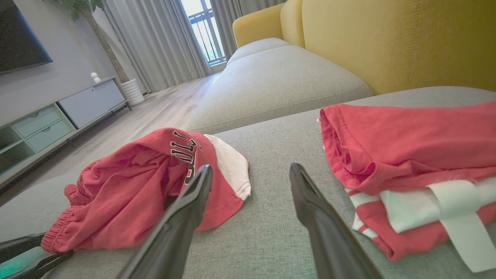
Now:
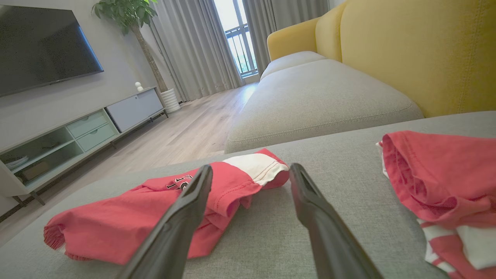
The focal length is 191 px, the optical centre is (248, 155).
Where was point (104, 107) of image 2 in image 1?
[56, 101]
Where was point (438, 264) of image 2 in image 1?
[363, 231]
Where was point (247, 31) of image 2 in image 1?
[212, 16]
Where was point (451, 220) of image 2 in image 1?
[371, 185]
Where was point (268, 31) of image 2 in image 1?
[234, 17]
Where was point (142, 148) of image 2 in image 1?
[103, 144]
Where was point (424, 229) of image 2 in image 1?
[351, 197]
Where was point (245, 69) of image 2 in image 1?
[212, 57]
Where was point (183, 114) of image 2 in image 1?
[148, 105]
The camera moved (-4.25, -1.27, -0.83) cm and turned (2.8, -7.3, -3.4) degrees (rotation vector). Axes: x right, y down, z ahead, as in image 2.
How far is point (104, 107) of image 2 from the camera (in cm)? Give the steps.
Match in image 1: (56, 101)
Lens distortion: too large to triangulate
Depth ≈ 207.2 cm
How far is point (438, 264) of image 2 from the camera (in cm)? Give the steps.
Match in image 1: (363, 231)
Lens distortion: too large to triangulate
Depth ≈ 13.3 cm
